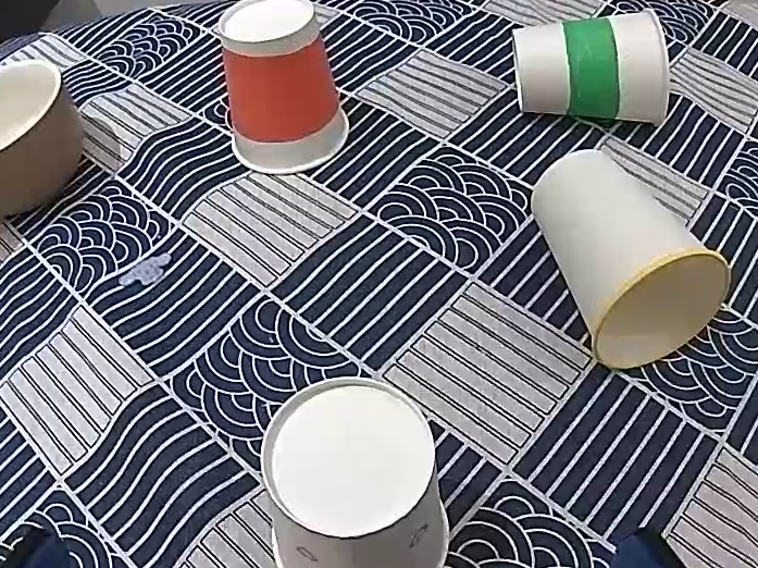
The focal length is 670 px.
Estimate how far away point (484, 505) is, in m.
0.283
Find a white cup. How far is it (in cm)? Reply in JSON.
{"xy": [355, 499], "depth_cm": 19.9}
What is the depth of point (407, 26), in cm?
46.3
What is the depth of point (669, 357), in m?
0.307
